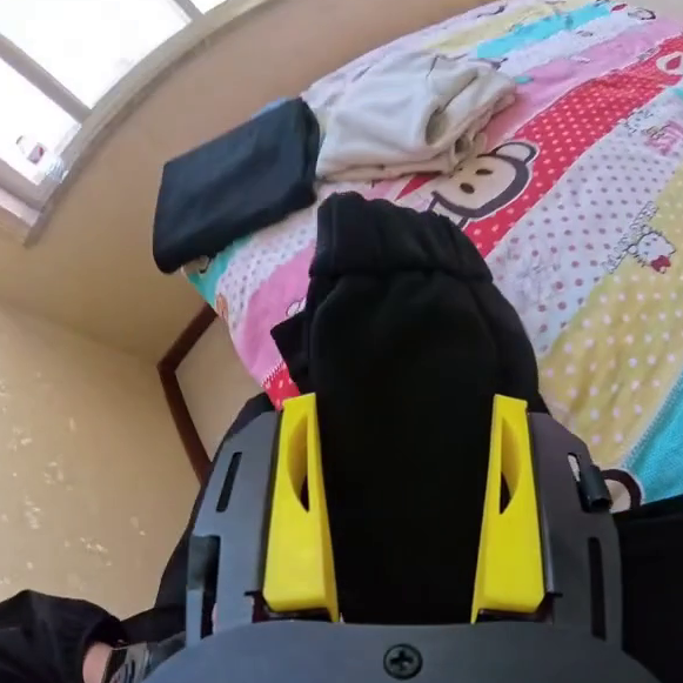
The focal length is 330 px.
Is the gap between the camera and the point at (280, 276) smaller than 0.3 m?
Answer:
No
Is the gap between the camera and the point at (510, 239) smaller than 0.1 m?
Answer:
No
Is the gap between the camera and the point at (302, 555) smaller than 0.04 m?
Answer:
No
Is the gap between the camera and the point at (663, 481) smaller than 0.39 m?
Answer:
Yes
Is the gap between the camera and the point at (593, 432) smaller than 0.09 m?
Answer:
No
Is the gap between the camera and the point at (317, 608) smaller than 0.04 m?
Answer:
No
